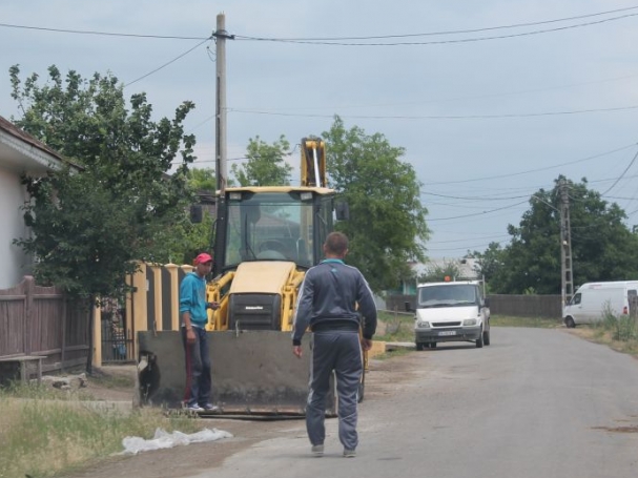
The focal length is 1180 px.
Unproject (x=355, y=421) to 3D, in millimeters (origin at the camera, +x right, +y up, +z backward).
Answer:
(316, -1576, -10173)

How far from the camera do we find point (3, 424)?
11.0 metres

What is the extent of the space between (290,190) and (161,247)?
18.8ft

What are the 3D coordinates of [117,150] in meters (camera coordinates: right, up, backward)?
(-4.22, 1.85, -24.43)

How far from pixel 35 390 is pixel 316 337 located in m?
6.50

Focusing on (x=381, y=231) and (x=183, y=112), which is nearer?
(x=183, y=112)

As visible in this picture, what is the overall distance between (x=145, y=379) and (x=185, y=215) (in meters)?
11.8

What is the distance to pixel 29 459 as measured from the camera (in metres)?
9.90

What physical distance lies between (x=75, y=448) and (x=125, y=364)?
14602 mm

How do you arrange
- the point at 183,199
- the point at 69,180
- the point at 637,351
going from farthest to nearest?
the point at 637,351 → the point at 183,199 → the point at 69,180

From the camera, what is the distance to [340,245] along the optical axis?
10.8 metres

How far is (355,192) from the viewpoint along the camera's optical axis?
2429 inches

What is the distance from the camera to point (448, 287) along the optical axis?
3650 cm

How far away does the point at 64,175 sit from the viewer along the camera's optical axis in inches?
854

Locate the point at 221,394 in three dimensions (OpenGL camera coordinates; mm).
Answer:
(-1176, -1872, -14122)

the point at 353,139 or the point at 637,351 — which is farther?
the point at 353,139

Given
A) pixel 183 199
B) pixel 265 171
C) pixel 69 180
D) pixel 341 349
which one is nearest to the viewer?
pixel 341 349

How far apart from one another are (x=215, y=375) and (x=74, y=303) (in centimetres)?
771

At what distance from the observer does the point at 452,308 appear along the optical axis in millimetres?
35446

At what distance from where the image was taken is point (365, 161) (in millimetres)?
62419

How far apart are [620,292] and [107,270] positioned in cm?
4065

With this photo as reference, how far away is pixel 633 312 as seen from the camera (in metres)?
43.1

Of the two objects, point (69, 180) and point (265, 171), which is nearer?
point (69, 180)
